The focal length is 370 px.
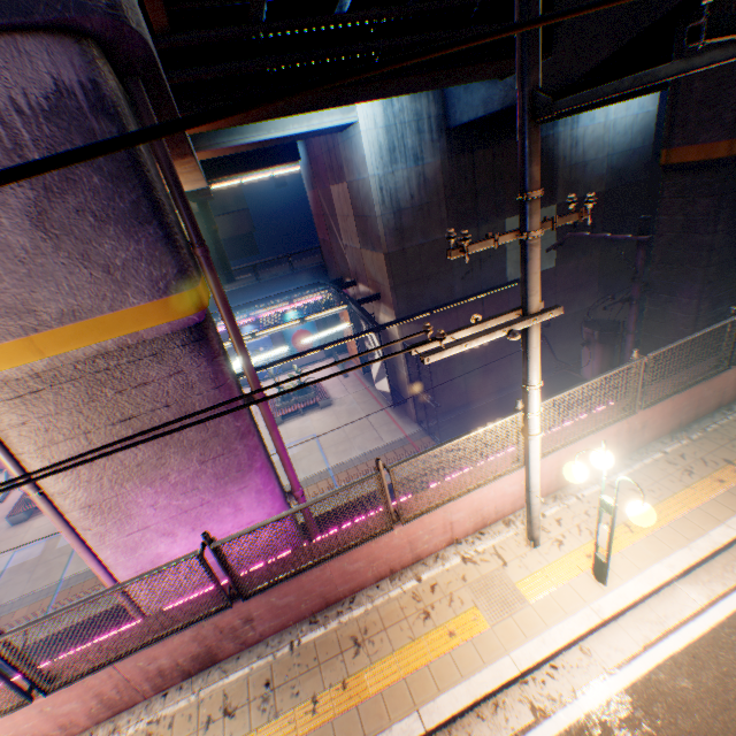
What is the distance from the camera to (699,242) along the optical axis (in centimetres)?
866

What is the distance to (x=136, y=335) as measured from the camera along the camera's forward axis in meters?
5.02

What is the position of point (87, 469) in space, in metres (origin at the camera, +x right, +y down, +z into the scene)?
(-4.17, 1.52, 5.48)

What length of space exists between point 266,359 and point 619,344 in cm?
2305

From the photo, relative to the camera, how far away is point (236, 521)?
672cm

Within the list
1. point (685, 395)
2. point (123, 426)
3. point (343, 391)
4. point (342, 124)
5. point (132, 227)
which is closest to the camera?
point (132, 227)

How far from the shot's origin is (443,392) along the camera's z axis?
64.4 ft

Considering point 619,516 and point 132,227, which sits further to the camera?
point 619,516

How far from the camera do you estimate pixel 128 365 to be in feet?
16.9

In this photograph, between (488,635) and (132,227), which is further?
(488,635)

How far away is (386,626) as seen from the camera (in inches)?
219

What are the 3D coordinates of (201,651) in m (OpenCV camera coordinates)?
(-2.42, 4.13, 5.36)

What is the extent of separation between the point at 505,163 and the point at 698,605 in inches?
652

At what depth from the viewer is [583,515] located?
6469 millimetres

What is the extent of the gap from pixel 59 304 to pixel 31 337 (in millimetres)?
551

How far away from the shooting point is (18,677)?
500 centimetres

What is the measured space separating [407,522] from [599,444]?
4042 mm

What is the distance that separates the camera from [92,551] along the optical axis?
6.43 metres

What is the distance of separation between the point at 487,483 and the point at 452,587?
171 centimetres

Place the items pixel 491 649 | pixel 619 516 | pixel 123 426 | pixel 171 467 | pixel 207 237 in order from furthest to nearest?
1. pixel 207 237
2. pixel 619 516
3. pixel 171 467
4. pixel 123 426
5. pixel 491 649

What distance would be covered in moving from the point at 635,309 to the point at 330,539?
891 centimetres

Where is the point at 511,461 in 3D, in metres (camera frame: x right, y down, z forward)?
(2.40, 1.57, 6.17)

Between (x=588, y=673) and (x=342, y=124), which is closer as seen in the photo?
(x=588, y=673)
